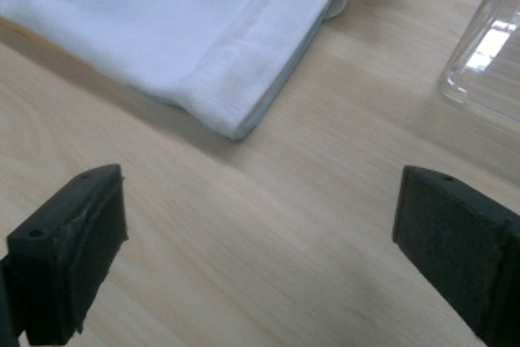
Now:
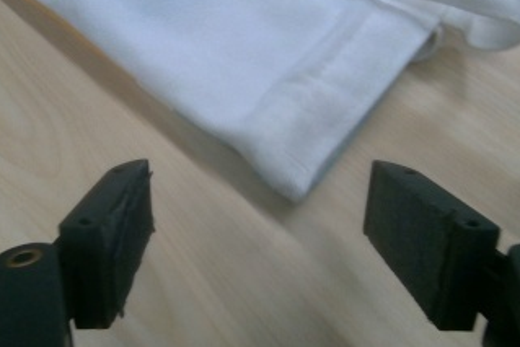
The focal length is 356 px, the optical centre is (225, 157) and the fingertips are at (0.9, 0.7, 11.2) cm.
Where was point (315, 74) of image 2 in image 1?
[240, 36]
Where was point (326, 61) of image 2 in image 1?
[249, 24]
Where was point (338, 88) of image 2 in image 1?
[261, 44]
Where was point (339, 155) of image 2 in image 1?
[273, 101]
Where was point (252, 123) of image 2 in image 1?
[188, 80]
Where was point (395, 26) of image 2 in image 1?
out of view
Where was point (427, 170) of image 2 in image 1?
[348, 101]
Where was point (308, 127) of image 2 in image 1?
[238, 78]
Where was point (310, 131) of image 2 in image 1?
[240, 81]
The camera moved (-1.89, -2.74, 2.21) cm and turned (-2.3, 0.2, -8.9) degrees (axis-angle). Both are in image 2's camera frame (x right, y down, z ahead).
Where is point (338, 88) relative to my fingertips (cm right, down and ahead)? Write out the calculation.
Same point in image 1: (261, 44)
Lens distortion: small
With the camera's turn undone = (261, 44) rotated by (2.3, -0.2, 8.9) degrees = (279, 35)
Disparity in x = 279 - 338 = -59 px
Pixels from centre = 279 - 225 = 54 px
Depth = (focal length × move right - pixels from centre × move ahead) / disparity = (356 × (-1.89) - 54 × 2.21) / (-59) = (-672.84 - 119.34) / (-59) = -792.18 / (-59) = 13.4 cm
Right of the camera = (x - centre x) × depth / focal length = (338 - 225) × 13.4 / 356 = 4.3 cm
Down from the camera = (y - centre y) × depth / focal length = (88 - 157) × 13.4 / 356 = -2.6 cm
Offset = (right, down, depth) - fingertips = (4.3, -2.6, 13.4) - (0.9, 0.7, 11.2) = (3.4, -3.3, 2.2) cm
Is that point where the fingertips would close? no
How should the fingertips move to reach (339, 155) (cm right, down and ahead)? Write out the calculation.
Same point in image 1: (273, 101)
Lens distortion: small
With the camera's turn undone = (273, 101) rotated by (2.3, -0.2, 8.9) degrees = (281, 94)
Disparity in y = 94 - 155 = -61 px
Pixels from centre = 94 - 157 = -63 px
Depth = (focal length × move down - pixels from centre × move ahead) / disparity = (356 × (-2.74) - (-63) × 2.21) / (-61) = (-975.44 - (-139.23)) / (-61) = -836.21 / (-61) = 13.7 cm
Right of the camera = (x - centre x) × depth / focal length = (339 - 225) × 13.7 / 356 = 4.4 cm
Down from the camera = (y - centre y) × depth / focal length = (155 - 157) × 13.7 / 356 = -0.1 cm
Offset = (right, down, depth) - fingertips = (4.4, -0.1, 13.7) - (0.9, 0.7, 11.2) = (3.5, -0.8, 2.5) cm
Is that point where the fingertips would close? no
